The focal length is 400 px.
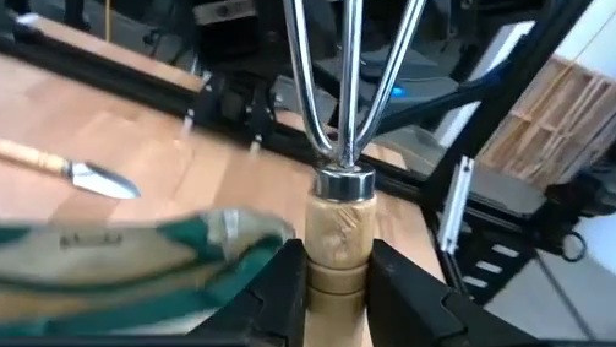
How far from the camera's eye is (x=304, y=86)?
0.328 ft

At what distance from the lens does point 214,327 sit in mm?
59

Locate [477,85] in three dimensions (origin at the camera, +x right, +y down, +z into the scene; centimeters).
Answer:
(24.7, -12.9, 59.1)

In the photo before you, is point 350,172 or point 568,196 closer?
point 350,172

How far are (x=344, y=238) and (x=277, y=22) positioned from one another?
0.479 feet

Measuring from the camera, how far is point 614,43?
3263 mm

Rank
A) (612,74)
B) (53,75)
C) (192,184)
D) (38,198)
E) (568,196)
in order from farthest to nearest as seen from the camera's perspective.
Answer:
1. (612,74)
2. (568,196)
3. (53,75)
4. (192,184)
5. (38,198)

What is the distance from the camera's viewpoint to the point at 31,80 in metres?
0.551

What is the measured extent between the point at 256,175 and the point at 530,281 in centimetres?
247.2

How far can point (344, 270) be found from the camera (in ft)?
0.313

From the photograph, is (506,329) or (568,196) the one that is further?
(568,196)

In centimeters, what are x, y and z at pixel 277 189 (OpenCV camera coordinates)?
(-4.4, 2.3, 57.0)

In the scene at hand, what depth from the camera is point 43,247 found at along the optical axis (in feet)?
0.649

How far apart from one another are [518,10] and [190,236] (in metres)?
0.219

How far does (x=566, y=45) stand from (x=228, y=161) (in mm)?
3685

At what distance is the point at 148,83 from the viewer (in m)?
0.645

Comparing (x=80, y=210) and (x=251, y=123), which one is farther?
(x=251, y=123)

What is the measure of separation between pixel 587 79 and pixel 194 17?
4110 mm

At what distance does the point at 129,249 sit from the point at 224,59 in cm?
12.0

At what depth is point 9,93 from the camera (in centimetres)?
50.7

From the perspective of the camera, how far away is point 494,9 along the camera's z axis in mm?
208

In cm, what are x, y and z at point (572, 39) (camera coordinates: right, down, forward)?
(214.8, -108.3, 329.7)

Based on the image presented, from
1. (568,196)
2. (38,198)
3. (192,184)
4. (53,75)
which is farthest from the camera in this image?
(568,196)
